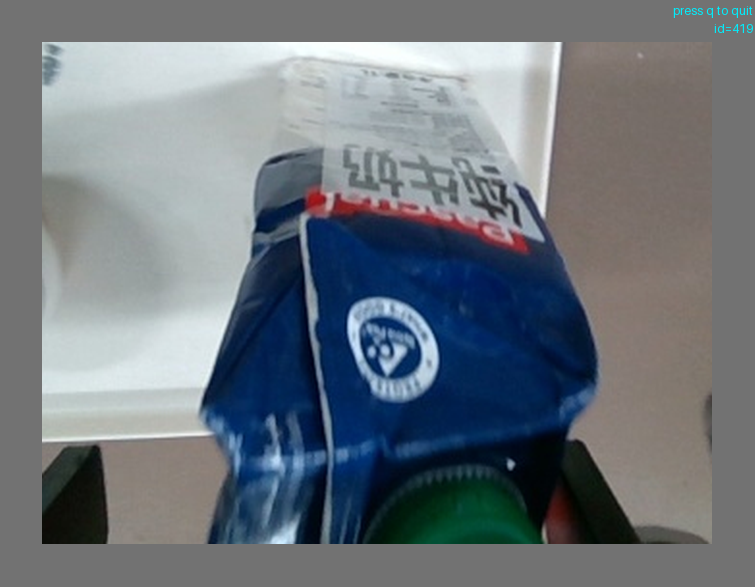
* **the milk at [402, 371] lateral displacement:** 1.5 cm to the right.
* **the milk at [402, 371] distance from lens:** 12.8 cm.
